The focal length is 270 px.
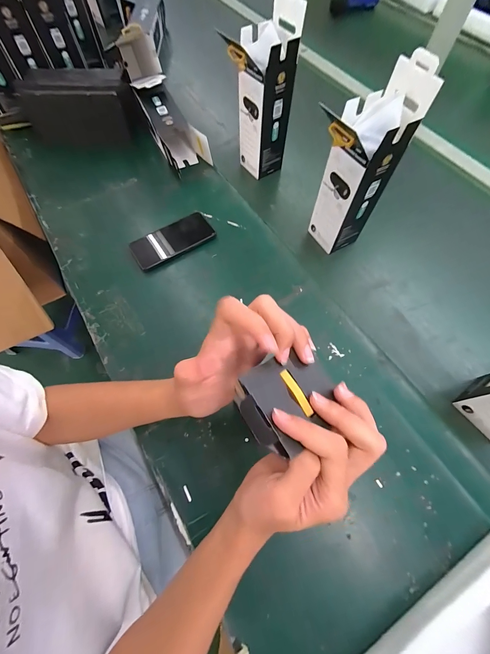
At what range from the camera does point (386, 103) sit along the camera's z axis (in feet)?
1.247

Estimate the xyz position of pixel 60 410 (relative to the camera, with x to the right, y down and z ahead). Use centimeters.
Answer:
(-24.0, 10.9, 35.7)

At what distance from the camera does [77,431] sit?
14.40 inches

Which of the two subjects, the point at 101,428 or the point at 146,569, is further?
the point at 146,569

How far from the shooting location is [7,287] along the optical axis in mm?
621

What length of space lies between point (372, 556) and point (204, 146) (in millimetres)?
804

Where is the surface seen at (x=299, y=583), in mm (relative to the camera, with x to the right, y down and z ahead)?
(69, 323, 346)

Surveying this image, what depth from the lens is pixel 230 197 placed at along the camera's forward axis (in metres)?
0.611

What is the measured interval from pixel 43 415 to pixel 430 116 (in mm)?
1480

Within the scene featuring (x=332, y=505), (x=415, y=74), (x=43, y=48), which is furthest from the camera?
(x=43, y=48)

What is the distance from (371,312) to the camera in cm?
50.0

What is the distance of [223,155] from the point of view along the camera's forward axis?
0.723 metres

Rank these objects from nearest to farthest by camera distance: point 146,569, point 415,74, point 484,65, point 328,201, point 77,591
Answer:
point 77,591, point 415,74, point 146,569, point 328,201, point 484,65

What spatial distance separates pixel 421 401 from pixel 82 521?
51.4cm

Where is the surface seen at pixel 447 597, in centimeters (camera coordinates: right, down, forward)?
(23.0, 30.6, 31.1)

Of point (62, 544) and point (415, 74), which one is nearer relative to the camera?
point (62, 544)

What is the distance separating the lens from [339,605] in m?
0.334

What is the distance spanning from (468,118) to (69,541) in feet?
5.216

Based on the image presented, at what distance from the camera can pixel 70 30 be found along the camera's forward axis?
0.640 m

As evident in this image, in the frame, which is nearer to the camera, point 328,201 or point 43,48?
point 328,201

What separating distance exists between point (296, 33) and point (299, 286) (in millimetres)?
424

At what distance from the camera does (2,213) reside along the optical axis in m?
0.693

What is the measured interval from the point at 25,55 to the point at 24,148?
0.201 meters
